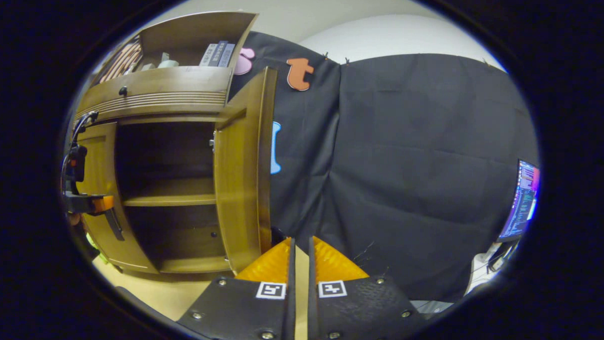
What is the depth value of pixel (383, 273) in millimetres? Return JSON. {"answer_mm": 614}
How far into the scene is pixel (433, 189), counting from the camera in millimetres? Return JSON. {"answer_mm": 503}
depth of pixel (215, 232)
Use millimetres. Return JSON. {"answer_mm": 574}
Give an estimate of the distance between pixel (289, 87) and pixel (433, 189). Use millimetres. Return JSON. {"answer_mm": 913}
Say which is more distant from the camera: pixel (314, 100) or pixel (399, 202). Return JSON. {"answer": "pixel (314, 100)"}
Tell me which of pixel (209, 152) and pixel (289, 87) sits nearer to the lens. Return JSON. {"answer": "pixel (209, 152)"}
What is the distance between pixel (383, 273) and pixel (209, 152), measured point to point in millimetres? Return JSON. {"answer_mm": 1069}
